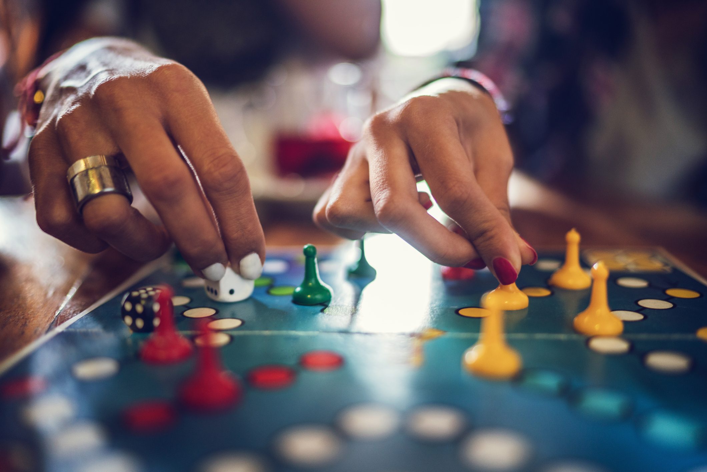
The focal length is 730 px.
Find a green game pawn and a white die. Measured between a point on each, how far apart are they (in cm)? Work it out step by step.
Green game pawn: pixel (311, 282), depth ≈ 28.5 cm
White die: pixel (230, 287), depth ≈ 28.3 cm
Difference across the image ≈ 3.2 cm
Depth difference = 28.5 - 28.3 = 0.2 cm
Distance = √(difference across the image² + depth difference²) = √(3.2² + 0.2²) = 3.2 cm
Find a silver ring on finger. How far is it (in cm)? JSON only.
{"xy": [97, 179], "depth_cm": 25.7}
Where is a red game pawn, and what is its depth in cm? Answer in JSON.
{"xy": [209, 380], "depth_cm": 20.2}
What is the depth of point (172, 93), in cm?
26.3
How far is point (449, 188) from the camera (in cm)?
26.5
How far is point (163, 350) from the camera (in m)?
0.227
